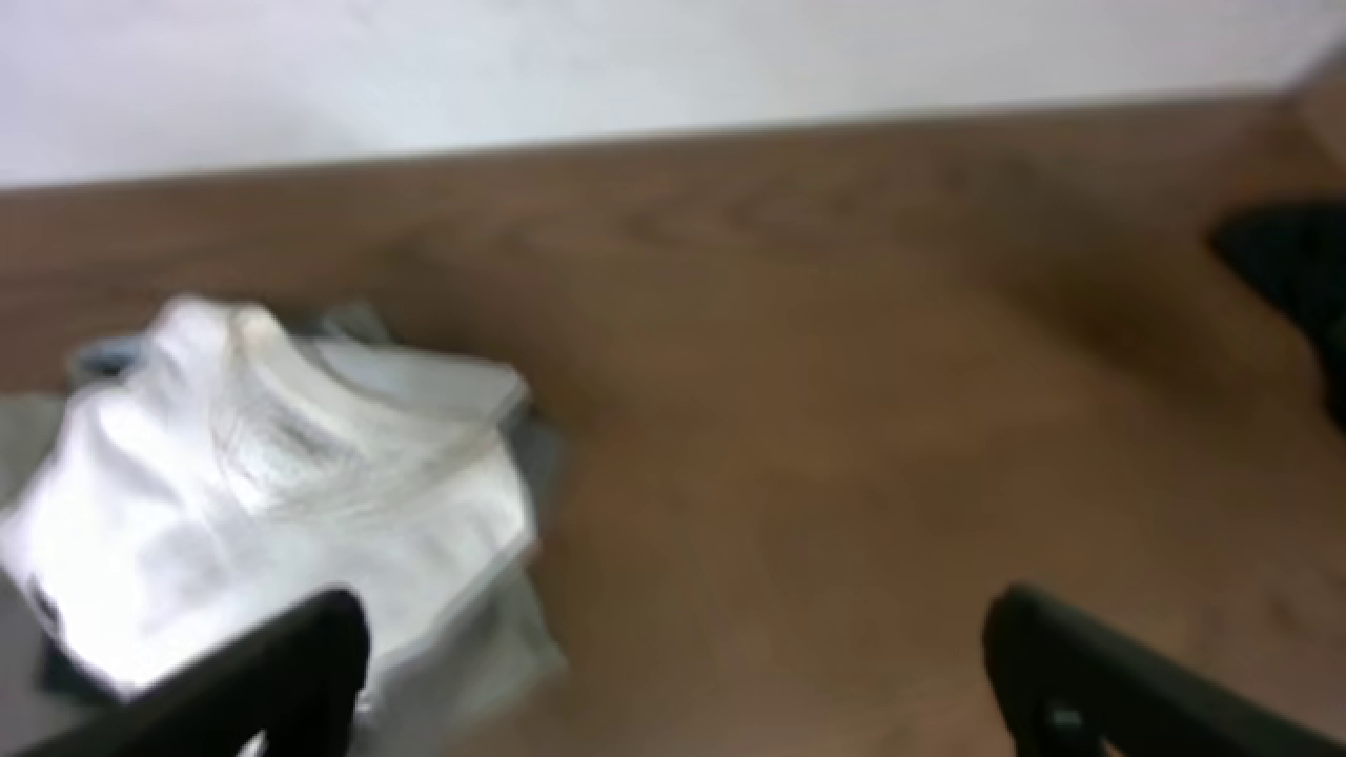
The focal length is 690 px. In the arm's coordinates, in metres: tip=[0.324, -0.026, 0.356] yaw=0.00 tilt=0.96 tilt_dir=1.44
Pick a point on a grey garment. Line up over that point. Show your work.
Grey garment: at (497, 655)
Going straight down, the gripper lands at: (559, 713)
Gap right in the picture ~ -0.040 m
Gap up in the picture ~ 0.029 m
Picture right, in the arm's axes = (cos(yaw), sin(yaw)) = (cos(0.00), sin(0.00)) = (1.000, 0.000)
Picture up, in the arm's axes = (-sin(yaw), cos(yaw)) = (0.000, 1.000)
Move = gap right * picture right + gap up * picture up = -0.040 * (1.000, 0.000) + 0.029 * (0.000, 1.000) = (-0.040, 0.029) m
New position = tip + move = (0.324, -0.026) + (-0.040, 0.029) = (0.284, 0.003) m
Length of the move = sqrt((-0.040)**2 + 0.029**2) = 0.049 m
Lined up before moving (within 0.02 m)? 0.049 >= 0.02, so no
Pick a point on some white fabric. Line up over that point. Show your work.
White fabric: at (282, 469)
Going straight down, the gripper lands at: (559, 713)
Gap right in the picture ~ -0.152 m
Gap up in the picture ~ 0.103 m
Picture right, in the arm's axes = (cos(yaw), sin(yaw)) = (cos(0.00), sin(0.00)) = (1.000, 0.000)
Picture up, in the arm's axes = (-sin(yaw), cos(yaw)) = (0.000, 1.000)
Move = gap right * picture right + gap up * picture up = -0.152 * (1.000, 0.000) + 0.103 * (0.000, 1.000) = (-0.152, 0.103) m
New position = tip + move = (0.324, -0.026) + (-0.152, 0.103) = (0.172, 0.077) m
Length of the move = sqrt((-0.152)**2 + 0.103**2) = 0.184 m
Lined up before moving (within 0.02 m)? 0.184 >= 0.02, so no
